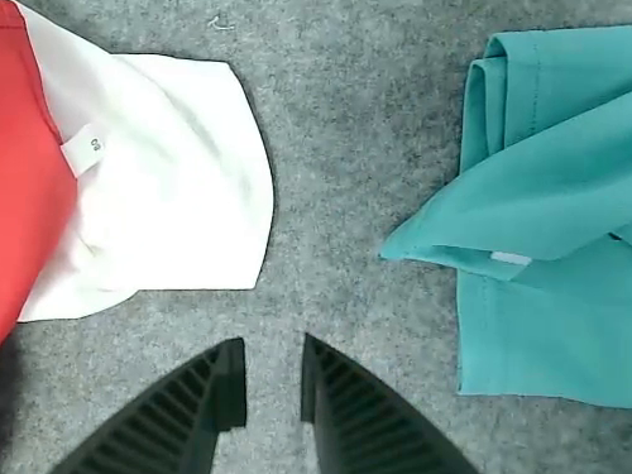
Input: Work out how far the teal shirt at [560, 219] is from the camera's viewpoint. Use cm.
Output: ~21 cm
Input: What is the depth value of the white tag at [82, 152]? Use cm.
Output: ~21 cm
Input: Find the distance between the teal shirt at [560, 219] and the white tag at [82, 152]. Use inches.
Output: ~7 in
